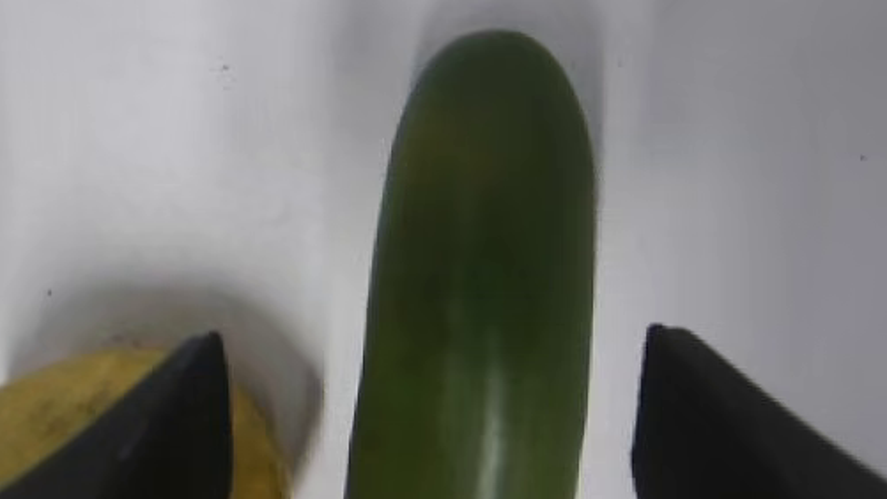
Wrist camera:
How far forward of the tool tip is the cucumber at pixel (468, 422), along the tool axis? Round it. approximately 2 cm
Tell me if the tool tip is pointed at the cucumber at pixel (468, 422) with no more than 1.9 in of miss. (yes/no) yes
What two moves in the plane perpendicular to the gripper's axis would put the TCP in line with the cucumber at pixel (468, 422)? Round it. right by 1 cm, down by 2 cm
